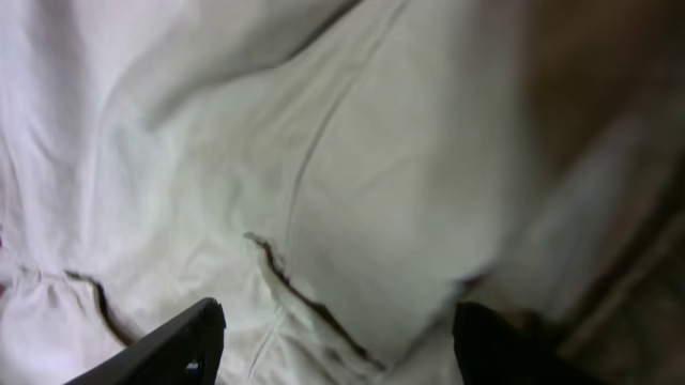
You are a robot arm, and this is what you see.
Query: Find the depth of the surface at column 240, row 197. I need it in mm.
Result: 133 mm.
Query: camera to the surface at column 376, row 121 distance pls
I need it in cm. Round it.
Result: 10 cm.
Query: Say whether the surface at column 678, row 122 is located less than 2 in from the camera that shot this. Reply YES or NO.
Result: NO.
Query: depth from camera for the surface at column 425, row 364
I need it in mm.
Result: 109 mm.
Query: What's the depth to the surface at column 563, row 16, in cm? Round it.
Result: 7 cm.
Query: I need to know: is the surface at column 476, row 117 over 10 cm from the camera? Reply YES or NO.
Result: NO.
